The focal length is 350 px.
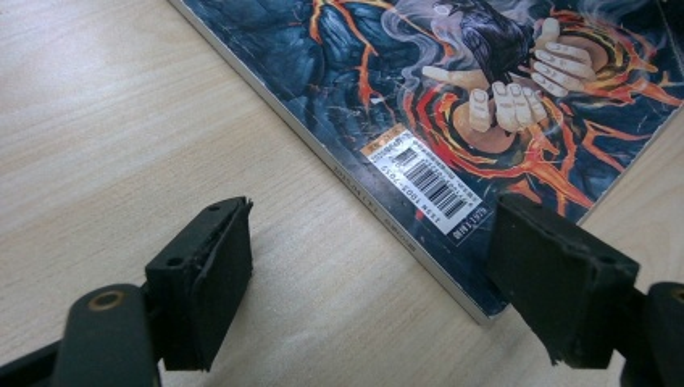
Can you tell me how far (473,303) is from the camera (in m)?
0.10

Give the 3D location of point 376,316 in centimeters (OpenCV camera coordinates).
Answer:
(1.0, 3.6, 10.1)

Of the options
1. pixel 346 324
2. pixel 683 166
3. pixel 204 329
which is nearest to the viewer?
pixel 204 329

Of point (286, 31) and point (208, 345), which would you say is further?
point (286, 31)

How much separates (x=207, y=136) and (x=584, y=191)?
5.23 inches

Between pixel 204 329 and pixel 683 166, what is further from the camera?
pixel 683 166

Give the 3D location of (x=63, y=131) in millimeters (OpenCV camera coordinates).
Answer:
(-96, -22, 120)

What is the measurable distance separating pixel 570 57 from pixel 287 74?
12.5 cm

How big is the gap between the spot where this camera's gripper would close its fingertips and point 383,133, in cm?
3.1

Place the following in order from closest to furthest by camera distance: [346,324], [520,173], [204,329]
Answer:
[204,329] < [346,324] < [520,173]

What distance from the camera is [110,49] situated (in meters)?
0.14

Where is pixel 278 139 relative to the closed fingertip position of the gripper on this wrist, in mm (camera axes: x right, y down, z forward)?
(-33, -27, 14)

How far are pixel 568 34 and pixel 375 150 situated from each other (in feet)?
0.40

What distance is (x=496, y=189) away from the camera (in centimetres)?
11.6

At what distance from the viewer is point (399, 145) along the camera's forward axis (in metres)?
0.12

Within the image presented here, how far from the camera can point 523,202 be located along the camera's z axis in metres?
0.09

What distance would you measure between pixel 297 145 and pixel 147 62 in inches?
2.85

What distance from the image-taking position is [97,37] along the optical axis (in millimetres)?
143

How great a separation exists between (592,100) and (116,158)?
7.16 inches

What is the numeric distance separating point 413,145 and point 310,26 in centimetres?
7.1

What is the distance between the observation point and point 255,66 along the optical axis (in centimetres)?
13.2

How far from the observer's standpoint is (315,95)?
128 mm

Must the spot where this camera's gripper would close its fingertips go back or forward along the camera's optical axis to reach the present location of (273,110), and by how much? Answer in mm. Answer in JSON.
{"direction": "forward", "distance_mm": 20}

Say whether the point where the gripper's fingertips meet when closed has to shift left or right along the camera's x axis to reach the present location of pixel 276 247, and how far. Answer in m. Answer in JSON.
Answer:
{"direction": "left", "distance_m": 0.030}

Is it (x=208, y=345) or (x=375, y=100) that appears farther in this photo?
(x=375, y=100)

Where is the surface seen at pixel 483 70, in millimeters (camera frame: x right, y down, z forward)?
(59, -52, 145)

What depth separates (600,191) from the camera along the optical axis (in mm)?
119
